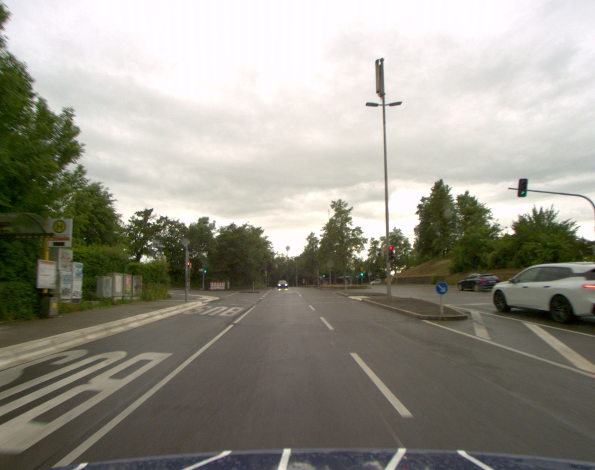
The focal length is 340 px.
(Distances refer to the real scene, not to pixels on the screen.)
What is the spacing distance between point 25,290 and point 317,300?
1630 centimetres

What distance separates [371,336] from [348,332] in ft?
2.89

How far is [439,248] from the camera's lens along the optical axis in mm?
69145

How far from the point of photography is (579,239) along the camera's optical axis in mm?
32553

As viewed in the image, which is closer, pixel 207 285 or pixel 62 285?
pixel 62 285

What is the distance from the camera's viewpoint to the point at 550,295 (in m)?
9.80

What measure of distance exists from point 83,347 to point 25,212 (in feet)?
19.9

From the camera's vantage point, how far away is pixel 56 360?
6.38 meters

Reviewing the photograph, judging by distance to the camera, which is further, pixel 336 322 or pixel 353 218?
pixel 353 218

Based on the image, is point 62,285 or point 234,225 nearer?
point 62,285

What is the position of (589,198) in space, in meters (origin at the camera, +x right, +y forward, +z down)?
(16.97, 20.78, -1.99)

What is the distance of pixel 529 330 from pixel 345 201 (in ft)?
126

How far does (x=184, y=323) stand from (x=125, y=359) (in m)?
5.27

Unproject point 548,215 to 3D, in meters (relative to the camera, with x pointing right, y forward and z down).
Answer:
(23.40, 33.00, -1.69)

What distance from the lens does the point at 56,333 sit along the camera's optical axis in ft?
27.1

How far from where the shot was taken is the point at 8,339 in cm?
740

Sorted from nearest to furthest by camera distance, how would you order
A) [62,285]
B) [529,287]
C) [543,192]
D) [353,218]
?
[529,287] → [62,285] → [543,192] → [353,218]

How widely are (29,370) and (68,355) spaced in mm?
1211

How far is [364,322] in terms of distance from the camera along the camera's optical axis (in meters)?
11.4

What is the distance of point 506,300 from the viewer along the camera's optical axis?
11.9 m

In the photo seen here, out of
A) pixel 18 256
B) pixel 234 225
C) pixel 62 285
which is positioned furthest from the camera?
pixel 234 225

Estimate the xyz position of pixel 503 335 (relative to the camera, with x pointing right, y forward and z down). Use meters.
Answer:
(5.24, 8.55, 2.58)

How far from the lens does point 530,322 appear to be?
34.8 feet
